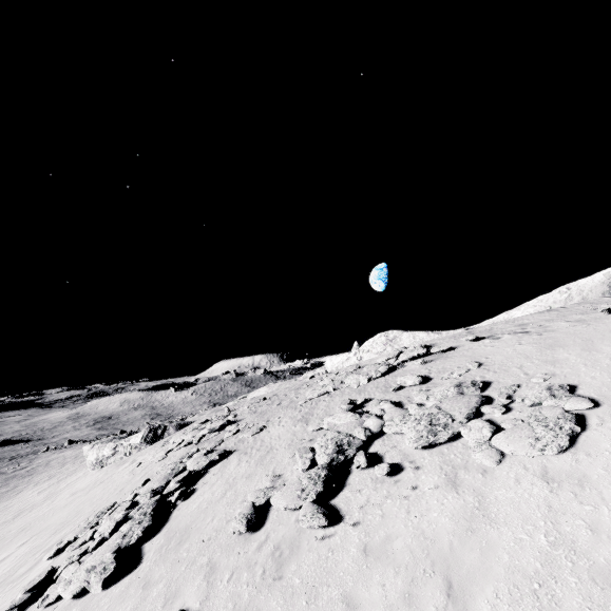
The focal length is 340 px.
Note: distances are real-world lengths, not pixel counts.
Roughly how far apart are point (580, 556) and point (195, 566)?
880 centimetres

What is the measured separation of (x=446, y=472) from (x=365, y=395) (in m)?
7.19

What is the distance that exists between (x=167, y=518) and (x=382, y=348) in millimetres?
19247

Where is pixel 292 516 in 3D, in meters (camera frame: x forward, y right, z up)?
(9.53, -0.36, -6.08)

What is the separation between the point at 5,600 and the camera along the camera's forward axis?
475 inches

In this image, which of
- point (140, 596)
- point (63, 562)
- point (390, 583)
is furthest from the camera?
point (63, 562)

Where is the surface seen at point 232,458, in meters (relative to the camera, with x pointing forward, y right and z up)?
(15.03, -3.28, -6.95)

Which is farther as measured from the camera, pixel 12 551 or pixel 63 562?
pixel 12 551

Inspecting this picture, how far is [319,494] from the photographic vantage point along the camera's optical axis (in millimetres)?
9634

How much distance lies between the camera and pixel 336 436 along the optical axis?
11.9 m

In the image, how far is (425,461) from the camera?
9.45 metres

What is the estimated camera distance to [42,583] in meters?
11.4

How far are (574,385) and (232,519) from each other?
1104 cm

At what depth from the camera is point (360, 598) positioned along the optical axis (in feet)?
21.4

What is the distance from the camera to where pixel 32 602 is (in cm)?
1102

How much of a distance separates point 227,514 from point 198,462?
17.2 feet

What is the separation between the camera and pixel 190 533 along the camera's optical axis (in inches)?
416

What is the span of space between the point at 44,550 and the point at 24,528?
884 centimetres

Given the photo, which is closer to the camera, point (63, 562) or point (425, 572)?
point (425, 572)

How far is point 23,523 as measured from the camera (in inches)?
882

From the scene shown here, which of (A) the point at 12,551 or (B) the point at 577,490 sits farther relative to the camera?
(A) the point at 12,551

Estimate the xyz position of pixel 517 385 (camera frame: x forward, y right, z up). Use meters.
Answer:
(10.93, 6.89, -2.66)

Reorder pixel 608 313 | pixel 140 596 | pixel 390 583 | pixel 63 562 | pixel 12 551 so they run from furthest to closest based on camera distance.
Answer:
pixel 12 551 > pixel 608 313 > pixel 63 562 > pixel 140 596 > pixel 390 583
